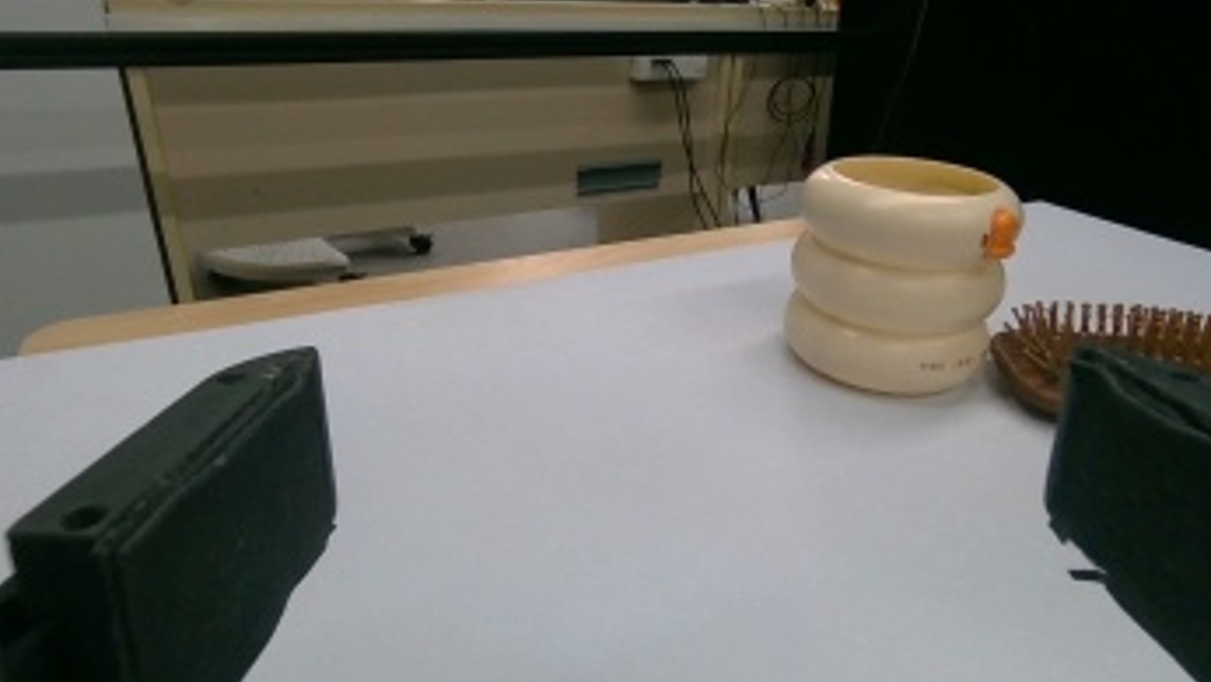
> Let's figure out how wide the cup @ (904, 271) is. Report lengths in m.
0.098 metres
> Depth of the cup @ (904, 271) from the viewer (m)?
0.342 metres
